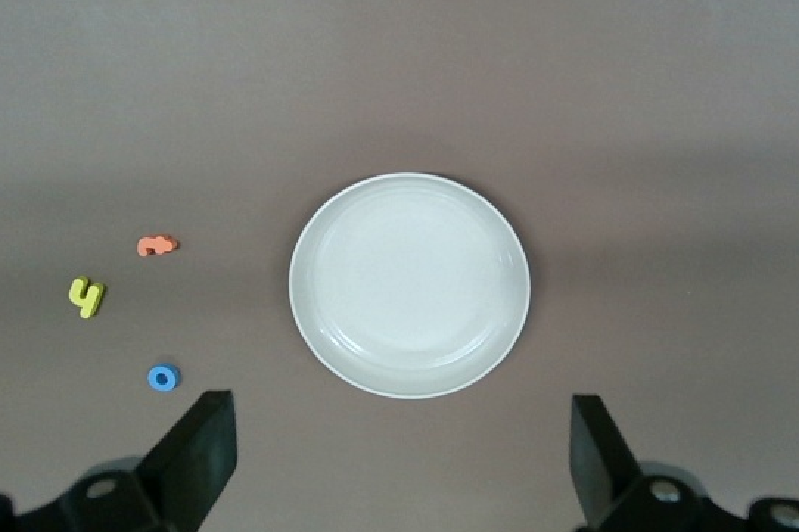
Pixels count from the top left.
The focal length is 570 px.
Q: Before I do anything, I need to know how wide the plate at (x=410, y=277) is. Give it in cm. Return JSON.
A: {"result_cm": 19.8}
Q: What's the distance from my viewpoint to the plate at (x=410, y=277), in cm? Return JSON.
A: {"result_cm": 48.9}
